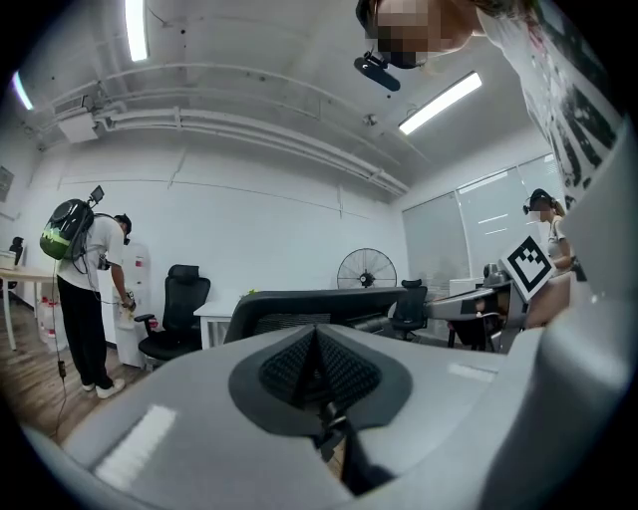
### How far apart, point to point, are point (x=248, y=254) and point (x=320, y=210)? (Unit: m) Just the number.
1.28

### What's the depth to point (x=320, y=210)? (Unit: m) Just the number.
2.33

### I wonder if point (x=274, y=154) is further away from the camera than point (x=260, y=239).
yep

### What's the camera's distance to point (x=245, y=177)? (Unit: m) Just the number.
1.86

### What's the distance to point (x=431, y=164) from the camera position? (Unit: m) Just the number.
2.34

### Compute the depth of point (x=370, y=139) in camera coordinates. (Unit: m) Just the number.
2.64

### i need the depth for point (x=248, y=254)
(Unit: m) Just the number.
1.72

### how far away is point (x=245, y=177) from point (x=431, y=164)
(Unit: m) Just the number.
3.42

